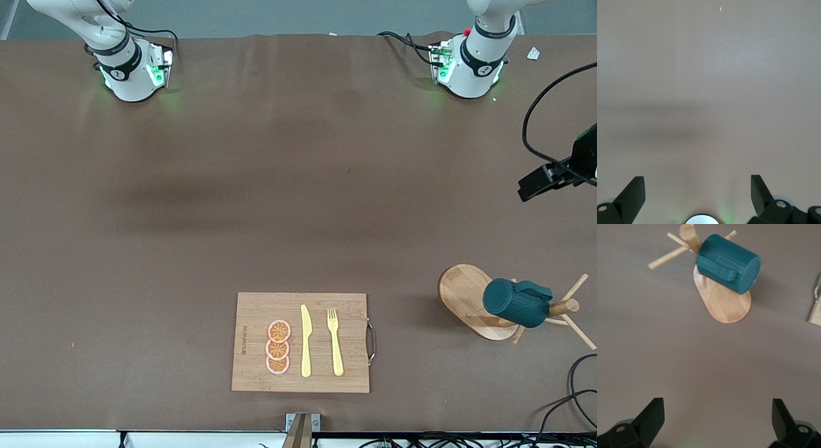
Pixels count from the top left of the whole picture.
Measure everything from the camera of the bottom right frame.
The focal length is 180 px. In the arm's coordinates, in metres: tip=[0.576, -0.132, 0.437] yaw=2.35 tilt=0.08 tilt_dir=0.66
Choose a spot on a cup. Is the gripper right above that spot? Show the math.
Cup: at (728, 264)
Spot straight below the gripper: (727, 335)
Offset right in the picture ≈ 0.010 m
Offset up in the picture ≈ 0.163 m
Picture right, in the arm's axes = (cos(yaw), sin(yaw)) = (cos(2.35), sin(2.35)) = (-0.703, 0.711)
Picture up, in the arm's axes = (-sin(yaw), cos(yaw)) = (-0.711, -0.703)
Move = offset right × picture right + offset up × picture up = 0.010 × (-0.703, 0.711) + 0.163 × (-0.711, -0.703) = (-0.123, -0.107) m
Target = tip + move = (0.576, -0.132) + (-0.123, -0.107) = (0.453, -0.239) m
Length of the move = √((-0.123)² + (-0.107)²) = 0.163 m
Lined up (within 0.02 m)? 0.163 ≥ 0.02, so no
